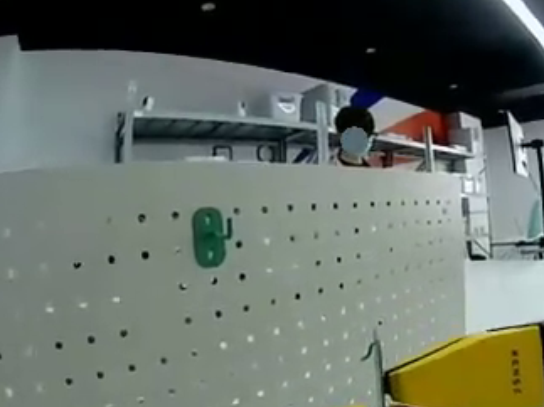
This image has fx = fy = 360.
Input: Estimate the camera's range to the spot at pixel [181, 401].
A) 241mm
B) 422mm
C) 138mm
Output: A)
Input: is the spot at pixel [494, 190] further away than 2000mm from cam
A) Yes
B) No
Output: A)
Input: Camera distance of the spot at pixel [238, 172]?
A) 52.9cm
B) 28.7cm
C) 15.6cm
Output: B)
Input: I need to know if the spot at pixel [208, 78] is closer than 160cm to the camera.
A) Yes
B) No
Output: B)
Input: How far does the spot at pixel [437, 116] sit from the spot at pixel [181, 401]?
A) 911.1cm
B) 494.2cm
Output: B)
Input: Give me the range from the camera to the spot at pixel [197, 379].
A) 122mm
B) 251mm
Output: B)
